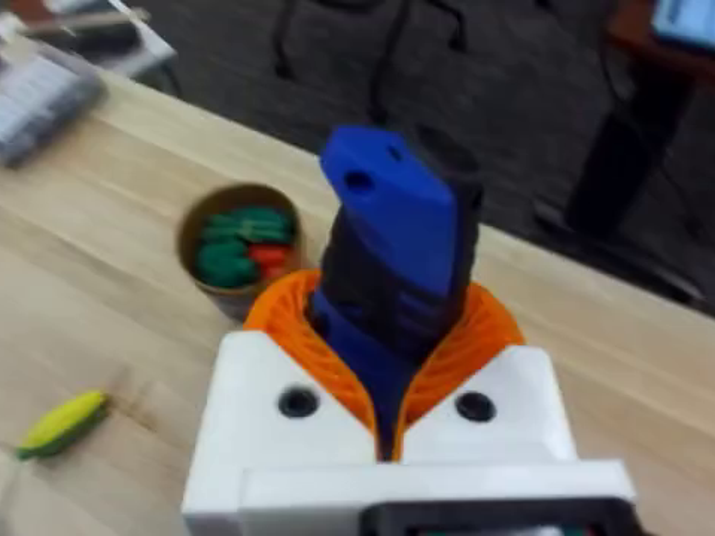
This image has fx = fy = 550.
nearer the camera? the spot at pixel (373, 171) or the spot at pixel (20, 26)
Tell me briefly.
Answer:
That would be the spot at pixel (373, 171).
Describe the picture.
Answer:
A white gripper with orange fingers holds a blue and black object above a table, near a brown cup of green and red items and a yellow and green object.
What distance is there between the point at (392, 246) and the bucket at (236, 253)? (Unit: inches) Tell me briefly.
Answer:
I get 19.0 inches.
Is the camera closer to the point at (392, 246) than to the bucket at (236, 253)?
Answer:
Yes.
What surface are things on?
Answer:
They are on a light wooden tabletop.
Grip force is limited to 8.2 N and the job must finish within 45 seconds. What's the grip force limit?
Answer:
8.2 N
Let me know the depth of the spot at pixel (283, 198). (Unit: inches) Tell me briefly.
Answer:
It's 24.3 inches away.
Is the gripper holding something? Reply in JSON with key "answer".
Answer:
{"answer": "yes"}
